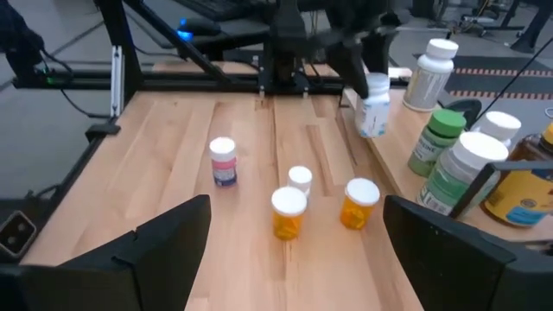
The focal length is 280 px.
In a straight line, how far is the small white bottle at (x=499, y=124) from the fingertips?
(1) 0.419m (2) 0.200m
1
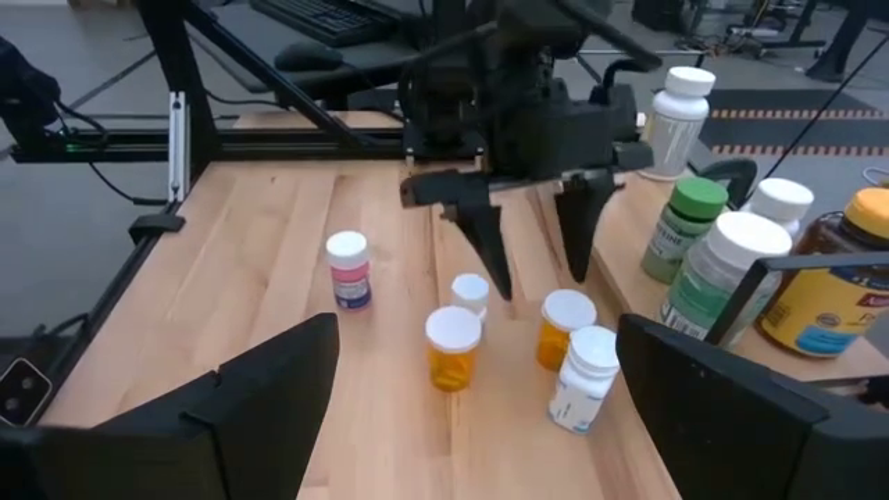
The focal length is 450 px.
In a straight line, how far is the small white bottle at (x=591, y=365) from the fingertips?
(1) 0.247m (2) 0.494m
1
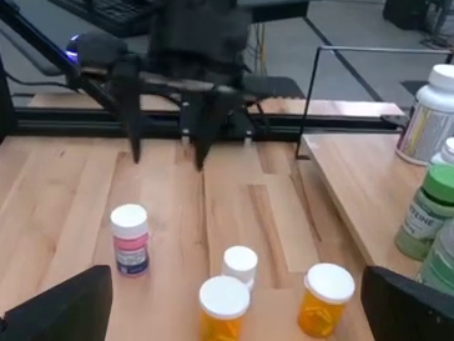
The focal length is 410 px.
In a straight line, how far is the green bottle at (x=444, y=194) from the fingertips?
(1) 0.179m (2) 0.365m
2
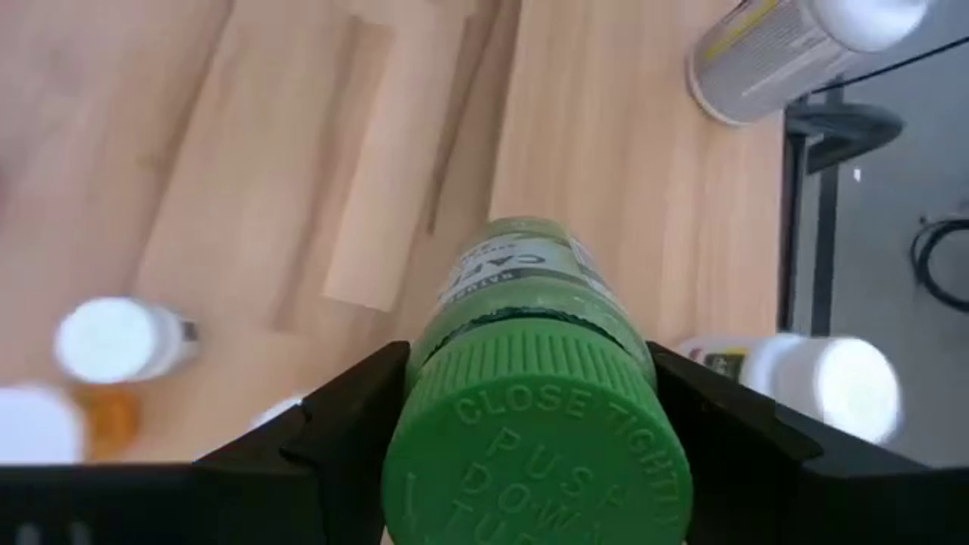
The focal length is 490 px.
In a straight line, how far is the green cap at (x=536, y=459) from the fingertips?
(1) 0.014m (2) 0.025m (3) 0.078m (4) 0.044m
4
